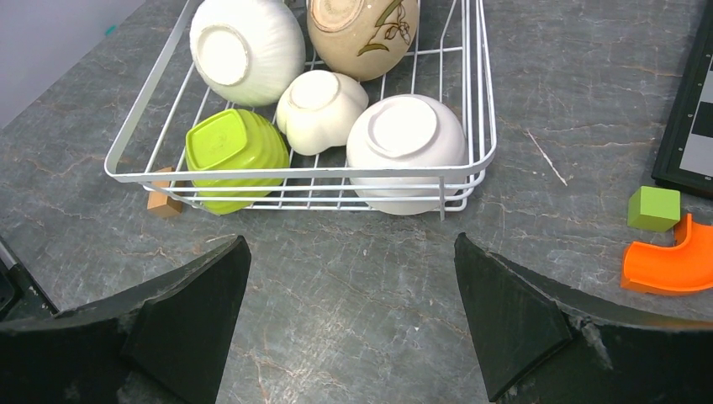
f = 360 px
> What's the distance to the spot at pixel (389, 222) from the camera position? Reply in plain English.
The depth is 0.340 m.
> The spot at pixel (181, 235) vs the green cube at (654, 208): is the first one farther from the camera?
yes
> Out of the spot at pixel (364, 320) and the spot at pixel (77, 173), which one is the farther away? Reply in plain English.
I think the spot at pixel (77, 173).
> Camera-to-spot at pixel (557, 225) range? Reply in plain English.
Roughly 0.302 m from the viewpoint.
> What is the Euclidean distance between the green cube at (654, 208) and the spot at pixel (364, 320)? Reply in plain English.
That's roughly 0.237 m.
> Tell me the distance between the camera and the spot at pixel (222, 129). Reply in plain English.
Maybe 0.347 m.
> Estimate the camera's range to the spot at pixel (597, 123). Reply in plain English.
It's roughly 0.336 m from the lens.
